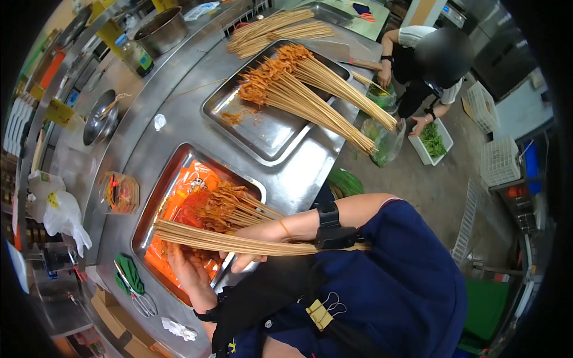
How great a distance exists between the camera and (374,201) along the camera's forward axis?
29.1cm

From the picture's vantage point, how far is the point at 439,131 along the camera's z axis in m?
0.996

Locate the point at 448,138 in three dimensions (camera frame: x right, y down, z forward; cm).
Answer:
(133.0, -30.3, 96.6)

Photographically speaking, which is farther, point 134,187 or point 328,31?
point 328,31

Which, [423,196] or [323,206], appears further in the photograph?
[423,196]

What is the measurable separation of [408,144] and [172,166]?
1366mm

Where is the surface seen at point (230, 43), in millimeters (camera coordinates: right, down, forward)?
(-189, -502, 542)

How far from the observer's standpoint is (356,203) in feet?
0.975

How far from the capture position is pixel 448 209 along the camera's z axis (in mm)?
1041

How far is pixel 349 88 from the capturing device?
0.402 m

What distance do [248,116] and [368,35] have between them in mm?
866

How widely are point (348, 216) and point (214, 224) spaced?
0.294 meters

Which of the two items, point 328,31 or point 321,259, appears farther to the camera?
point 328,31

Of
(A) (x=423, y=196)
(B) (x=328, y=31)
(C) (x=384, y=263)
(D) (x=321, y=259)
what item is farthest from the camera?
(A) (x=423, y=196)

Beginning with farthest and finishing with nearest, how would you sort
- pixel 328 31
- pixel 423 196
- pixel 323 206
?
pixel 423 196 > pixel 328 31 > pixel 323 206

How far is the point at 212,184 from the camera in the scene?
444mm

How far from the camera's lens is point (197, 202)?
45.1cm

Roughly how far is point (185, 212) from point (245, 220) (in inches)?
7.44

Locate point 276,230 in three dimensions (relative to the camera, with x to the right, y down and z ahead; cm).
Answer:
(-0.6, 8.6, 29.2)

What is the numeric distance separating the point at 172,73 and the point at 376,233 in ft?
2.384

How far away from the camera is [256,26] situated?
55.1 cm

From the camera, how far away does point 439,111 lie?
73.6 centimetres

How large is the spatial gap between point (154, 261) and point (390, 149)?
1.295 meters
